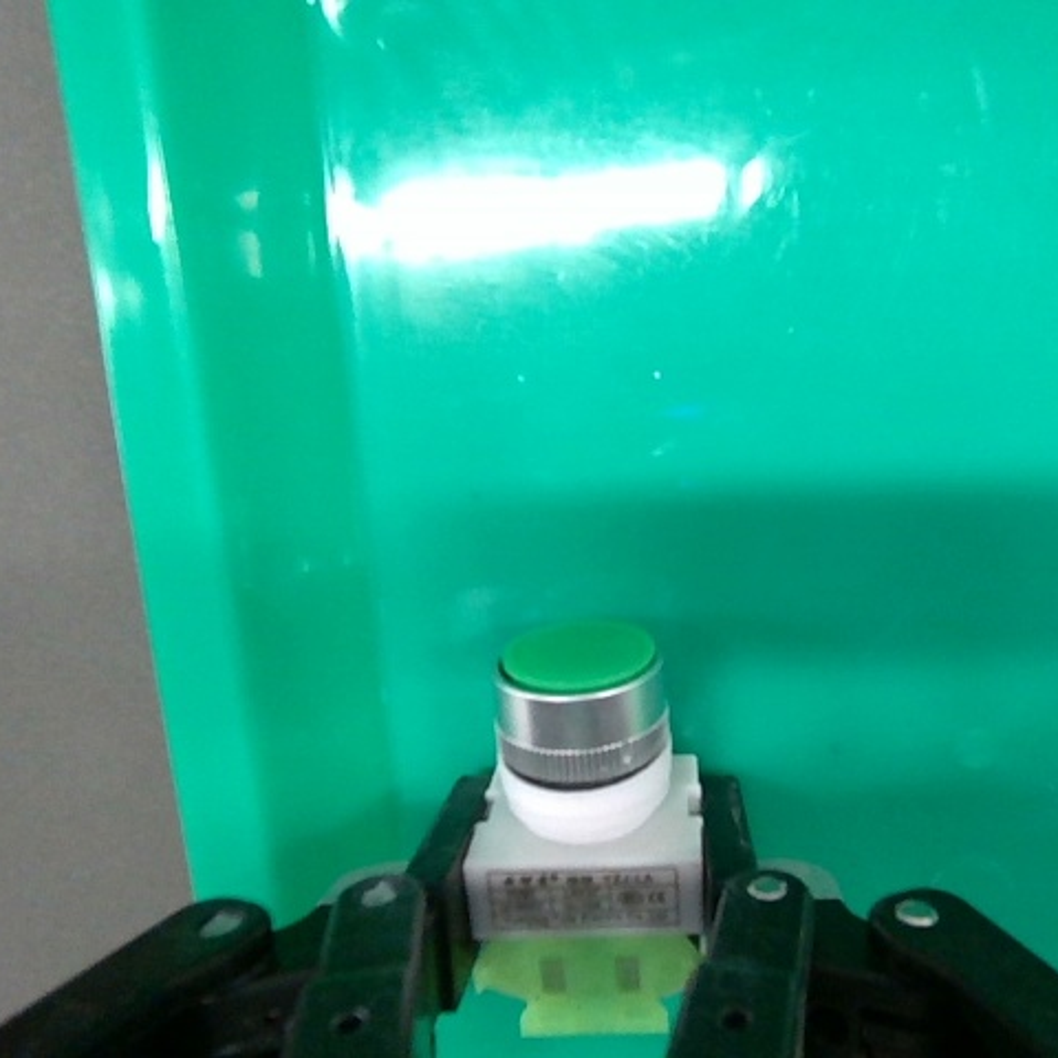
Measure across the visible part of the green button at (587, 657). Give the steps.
True size ~ 2.3 cm
Opposite edges: (503, 657), (653, 657)
Size in the image = 653 - 503 = 150 px
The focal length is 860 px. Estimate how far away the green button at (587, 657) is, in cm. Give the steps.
Depth = focal length * true size / size in the image = 860 * 2.3 / 150 = 13.2 cm
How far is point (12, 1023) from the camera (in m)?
0.093
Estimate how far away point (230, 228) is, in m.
0.126
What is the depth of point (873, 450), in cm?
14.5
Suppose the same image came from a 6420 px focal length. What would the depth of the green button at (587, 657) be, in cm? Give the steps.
Depth = focal length * true size / size in the image = 6420 * 2.3 / 150 = 98.4 cm
